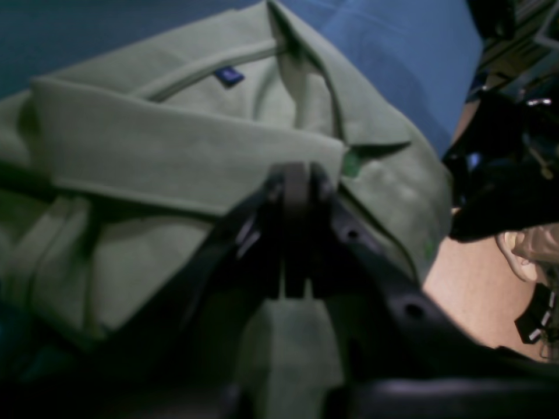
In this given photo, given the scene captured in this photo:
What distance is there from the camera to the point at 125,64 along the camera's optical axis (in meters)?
0.155

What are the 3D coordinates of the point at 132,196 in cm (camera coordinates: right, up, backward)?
(-6.0, 0.5, -13.4)

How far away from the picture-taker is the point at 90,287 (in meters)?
0.125

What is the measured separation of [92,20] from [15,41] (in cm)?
4.0

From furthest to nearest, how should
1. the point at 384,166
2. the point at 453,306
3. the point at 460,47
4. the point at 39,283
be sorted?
the point at 453,306
the point at 460,47
the point at 384,166
the point at 39,283

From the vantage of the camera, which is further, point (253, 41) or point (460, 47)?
point (460, 47)

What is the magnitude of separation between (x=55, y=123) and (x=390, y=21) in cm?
29.3

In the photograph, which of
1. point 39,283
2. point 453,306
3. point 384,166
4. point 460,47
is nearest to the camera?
point 39,283

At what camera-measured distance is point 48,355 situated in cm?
13.8

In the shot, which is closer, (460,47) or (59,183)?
(59,183)

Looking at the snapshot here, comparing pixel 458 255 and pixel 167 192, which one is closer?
pixel 167 192

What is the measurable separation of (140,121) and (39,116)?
0.039 meters

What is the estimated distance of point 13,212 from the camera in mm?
137

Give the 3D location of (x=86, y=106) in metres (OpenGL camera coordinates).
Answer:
(-0.079, 0.042, -0.134)

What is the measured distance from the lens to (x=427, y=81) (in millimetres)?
300

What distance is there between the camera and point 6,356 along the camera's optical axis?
0.435ft

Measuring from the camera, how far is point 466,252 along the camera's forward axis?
4.499 ft

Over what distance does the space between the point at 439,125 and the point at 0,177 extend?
0.318 meters

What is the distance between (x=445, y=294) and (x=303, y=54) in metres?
1.319

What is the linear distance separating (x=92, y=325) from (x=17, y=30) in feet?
0.505

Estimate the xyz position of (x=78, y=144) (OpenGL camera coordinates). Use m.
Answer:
(-0.082, 0.027, -0.135)

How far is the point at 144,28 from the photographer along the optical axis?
19.6cm

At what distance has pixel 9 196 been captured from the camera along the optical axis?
138 mm
